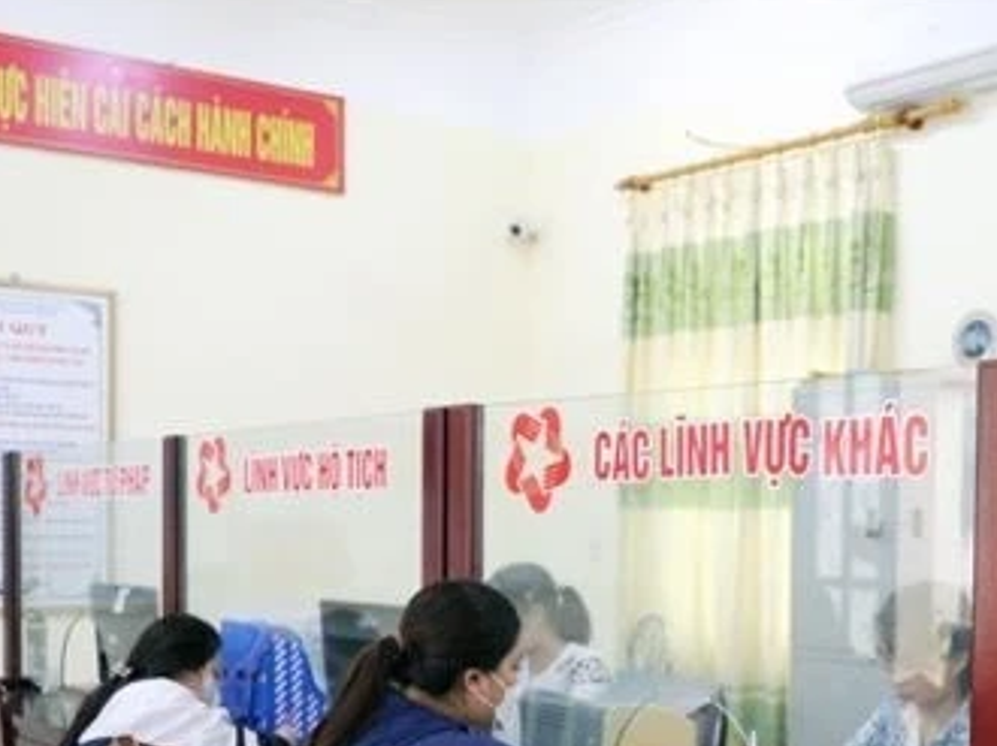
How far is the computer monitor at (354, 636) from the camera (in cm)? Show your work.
Endpoints: (330, 599), (330, 697)
Physical size ≈ 19.2 cm
Apparent size = 697 - 599 = 98 px
Focal length ≈ 1540 px
Depth = focal length * physical size / apparent size = 1540 * 19.2 / 98 = 301.7 cm
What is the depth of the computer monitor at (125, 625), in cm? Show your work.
Endpoints: (102, 582), (102, 679)
Physical size ≈ 24.1 cm
Apparent size = 679 - 582 = 97 px
Depth = focal length * physical size / apparent size = 1540 * 24.1 / 97 = 382.6 cm
